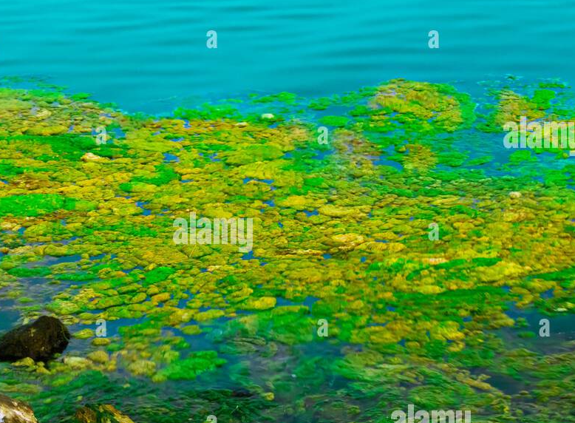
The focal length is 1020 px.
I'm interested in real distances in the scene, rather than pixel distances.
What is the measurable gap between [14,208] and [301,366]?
6.12 metres

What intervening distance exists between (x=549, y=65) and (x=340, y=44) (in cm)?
476

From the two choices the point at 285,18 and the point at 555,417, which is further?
the point at 285,18

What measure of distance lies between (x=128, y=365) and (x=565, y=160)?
347 inches

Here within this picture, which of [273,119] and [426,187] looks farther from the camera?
[273,119]

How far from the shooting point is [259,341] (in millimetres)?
11523

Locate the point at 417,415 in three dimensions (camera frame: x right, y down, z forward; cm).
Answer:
(127, 199, 1000)

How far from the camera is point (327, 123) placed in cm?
1870

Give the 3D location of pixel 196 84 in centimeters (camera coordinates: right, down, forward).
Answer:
(-188, -263, 2131)

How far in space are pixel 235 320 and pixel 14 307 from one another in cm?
272

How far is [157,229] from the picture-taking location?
14.3m

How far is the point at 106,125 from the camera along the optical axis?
18732mm

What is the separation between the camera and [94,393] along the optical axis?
10.4m

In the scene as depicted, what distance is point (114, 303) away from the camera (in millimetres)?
12329

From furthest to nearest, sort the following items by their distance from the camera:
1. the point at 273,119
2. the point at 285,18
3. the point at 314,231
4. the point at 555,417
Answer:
the point at 285,18
the point at 273,119
the point at 314,231
the point at 555,417

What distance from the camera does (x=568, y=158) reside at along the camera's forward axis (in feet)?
55.3

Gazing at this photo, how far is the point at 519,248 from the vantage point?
13.5 meters

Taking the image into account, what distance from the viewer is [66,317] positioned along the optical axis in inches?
469

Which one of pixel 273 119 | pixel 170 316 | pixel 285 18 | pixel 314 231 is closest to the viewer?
pixel 170 316

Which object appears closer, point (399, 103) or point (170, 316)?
point (170, 316)

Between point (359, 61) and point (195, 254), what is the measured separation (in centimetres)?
1022

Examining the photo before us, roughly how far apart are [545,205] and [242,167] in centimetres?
474

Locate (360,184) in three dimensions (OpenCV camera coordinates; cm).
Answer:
(111, -41, 1583)
